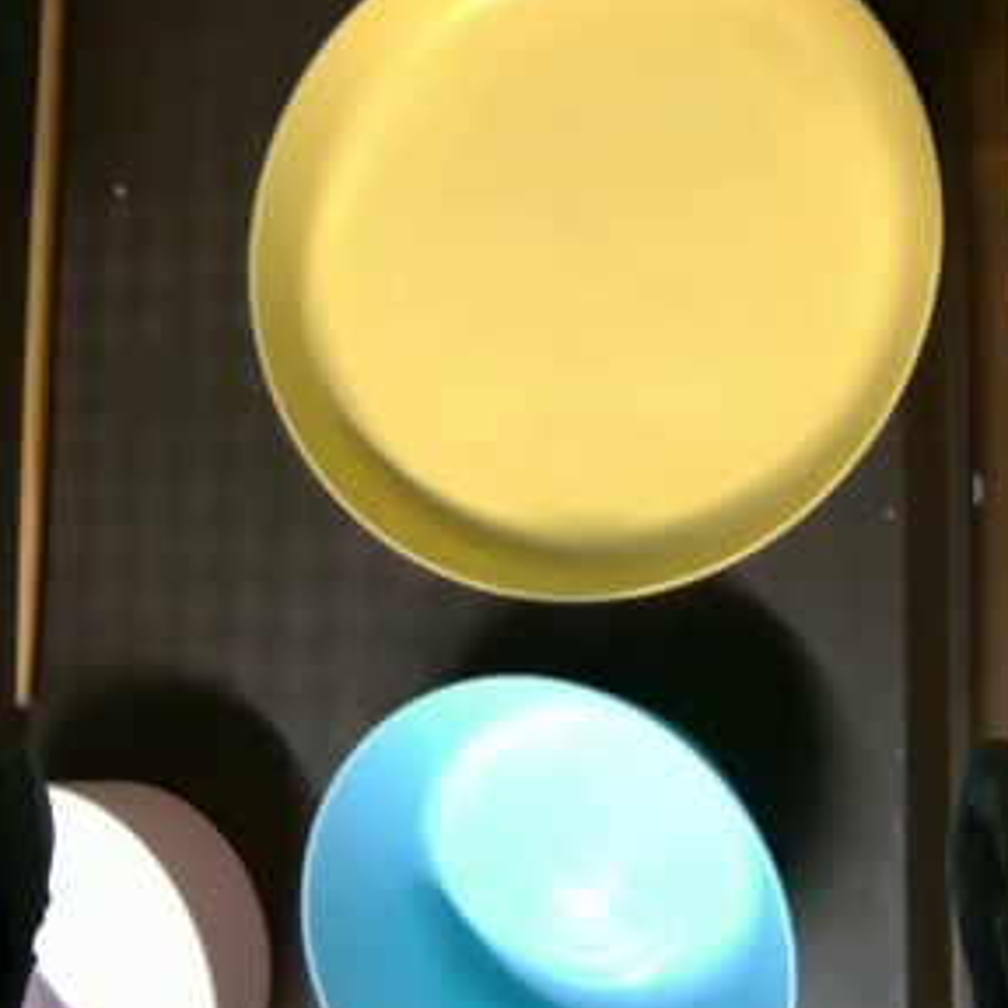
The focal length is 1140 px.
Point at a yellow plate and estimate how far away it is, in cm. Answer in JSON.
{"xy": [593, 246], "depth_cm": 30.8}
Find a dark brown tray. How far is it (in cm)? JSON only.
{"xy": [243, 631], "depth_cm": 34.3}
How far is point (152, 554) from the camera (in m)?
0.356
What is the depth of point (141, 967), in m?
0.349
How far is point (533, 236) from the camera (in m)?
0.314
